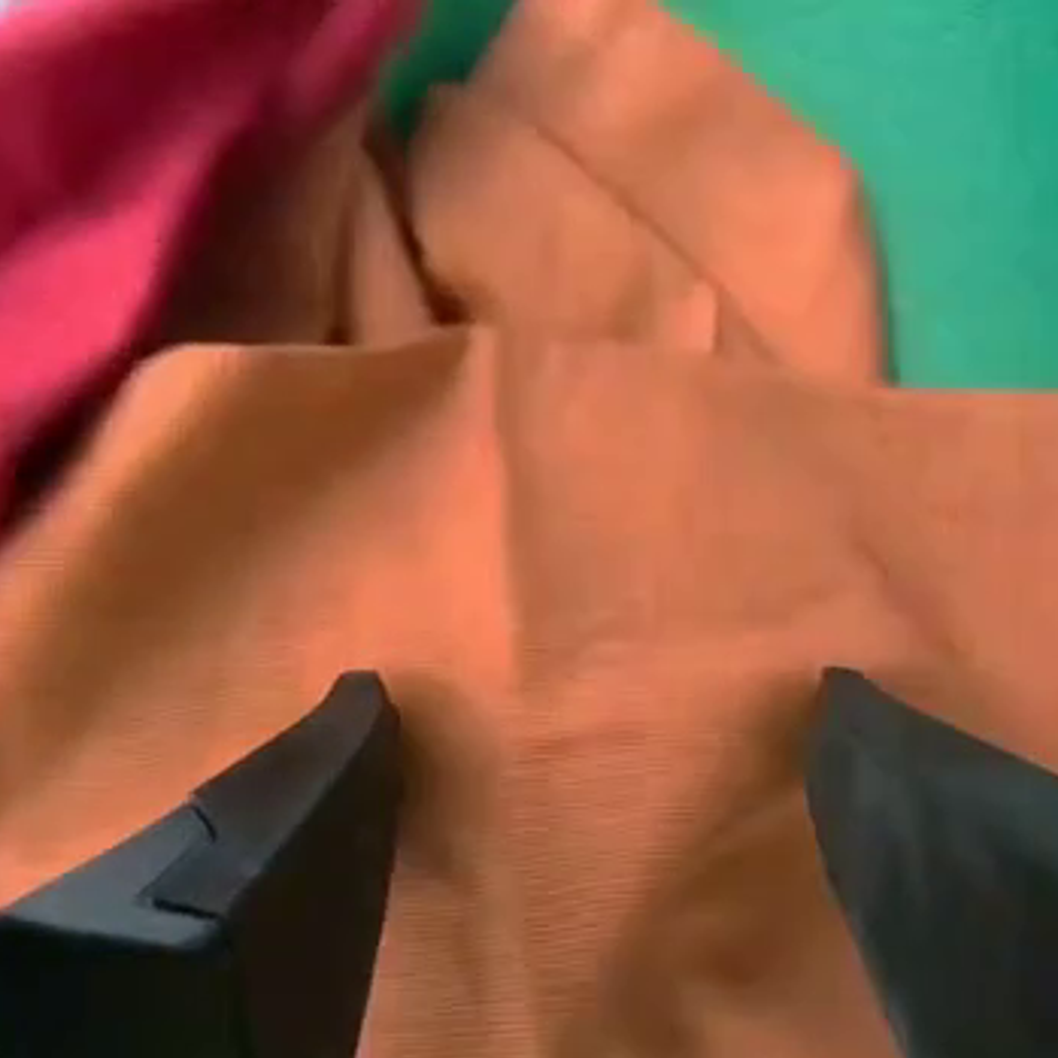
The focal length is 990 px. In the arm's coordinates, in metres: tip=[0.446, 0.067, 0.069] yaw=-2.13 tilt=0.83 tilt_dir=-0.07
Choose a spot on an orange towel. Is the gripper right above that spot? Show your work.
Orange towel: pixel (683, 577)
Going straight down, the gripper lands at: (602, 730)
Offset right in the picture ≈ 0.008 m
Offset up in the picture ≈ 0.019 m
Picture right, in the arm's axes = (cos(yaw), sin(yaw)) = (cos(-2.13), sin(-2.13)) = (-0.531, -0.848)
Picture up, in the arm's axes = (-sin(yaw), cos(yaw)) = (0.848, -0.531)
Move = offset right * picture right + offset up * picture up = 0.008 * (-0.531, -0.848) + 0.019 * (0.848, -0.531) = (0.012, -0.017) m
Goal = tip + move = (0.446, 0.067) + (0.012, -0.017) = (0.458, 0.050) m
Distance to move = sqrt(0.012^2 + (-0.017)^2) = 0.021 m
Lined up (within 0.02 m)? 0.021 >= 0.02, so no
